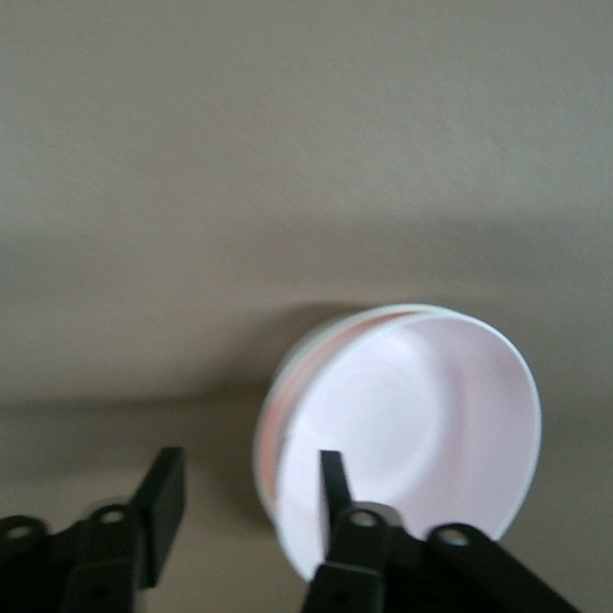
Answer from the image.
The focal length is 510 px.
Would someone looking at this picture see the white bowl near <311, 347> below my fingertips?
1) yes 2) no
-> 2
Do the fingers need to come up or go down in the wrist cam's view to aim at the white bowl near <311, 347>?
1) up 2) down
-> 1
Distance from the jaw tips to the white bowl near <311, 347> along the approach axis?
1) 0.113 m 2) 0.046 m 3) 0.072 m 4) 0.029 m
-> 2
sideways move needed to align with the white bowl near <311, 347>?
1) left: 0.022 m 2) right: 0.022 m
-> 2
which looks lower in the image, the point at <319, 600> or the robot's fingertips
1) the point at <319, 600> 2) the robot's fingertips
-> 1
